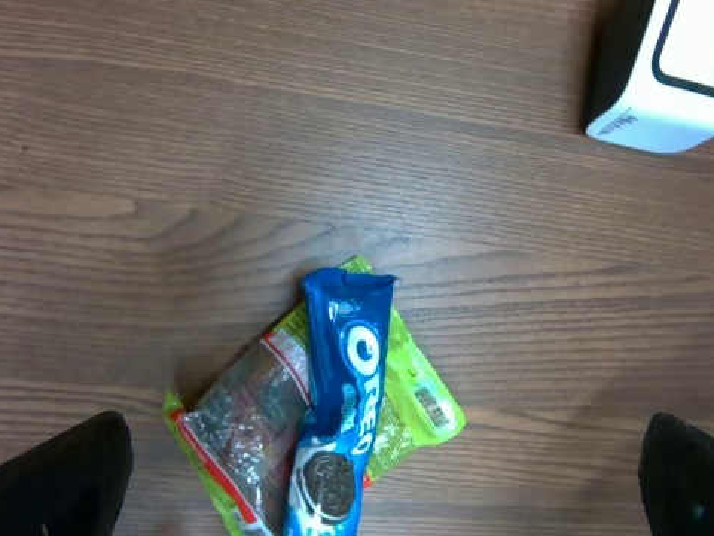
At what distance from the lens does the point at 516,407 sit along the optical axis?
14.22 inches

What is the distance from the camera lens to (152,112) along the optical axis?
328mm

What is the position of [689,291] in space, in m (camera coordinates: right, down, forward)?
(0.275, 0.019, 0.384)

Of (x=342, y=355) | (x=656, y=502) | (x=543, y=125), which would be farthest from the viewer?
(x=543, y=125)

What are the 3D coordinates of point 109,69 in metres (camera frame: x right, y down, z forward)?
(-0.163, -0.131, 0.325)

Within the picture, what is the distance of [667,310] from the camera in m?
0.381

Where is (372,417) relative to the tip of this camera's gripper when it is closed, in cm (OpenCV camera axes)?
(0.6, 5.6, 19.6)

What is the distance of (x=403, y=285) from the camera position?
0.350 metres

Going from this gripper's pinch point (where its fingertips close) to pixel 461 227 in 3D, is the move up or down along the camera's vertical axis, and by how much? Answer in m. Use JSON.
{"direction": "up", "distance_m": 0.064}

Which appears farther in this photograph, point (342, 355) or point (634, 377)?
point (634, 377)

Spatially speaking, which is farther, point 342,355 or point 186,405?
point 186,405

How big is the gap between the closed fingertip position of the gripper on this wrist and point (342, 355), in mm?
188

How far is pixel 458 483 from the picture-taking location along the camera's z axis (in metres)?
0.354

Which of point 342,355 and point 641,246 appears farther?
point 641,246

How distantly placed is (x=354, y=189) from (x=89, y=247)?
179 millimetres

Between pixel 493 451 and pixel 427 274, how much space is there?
14.3 cm

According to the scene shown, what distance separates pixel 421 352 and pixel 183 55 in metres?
0.264

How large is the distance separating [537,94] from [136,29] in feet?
0.956

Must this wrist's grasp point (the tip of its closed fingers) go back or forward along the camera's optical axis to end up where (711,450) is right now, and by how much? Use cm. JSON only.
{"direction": "back", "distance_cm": 2.2}

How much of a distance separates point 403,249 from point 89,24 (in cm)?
25.7

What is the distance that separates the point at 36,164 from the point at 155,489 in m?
0.225

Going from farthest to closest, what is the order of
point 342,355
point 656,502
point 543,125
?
point 543,125 → point 342,355 → point 656,502

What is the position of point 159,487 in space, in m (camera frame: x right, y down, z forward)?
(-0.130, 0.146, 0.324)

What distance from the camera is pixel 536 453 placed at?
0.363 metres

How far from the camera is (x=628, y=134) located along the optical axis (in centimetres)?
35.5

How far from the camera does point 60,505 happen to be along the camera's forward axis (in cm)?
7.9

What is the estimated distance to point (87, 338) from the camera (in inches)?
12.59
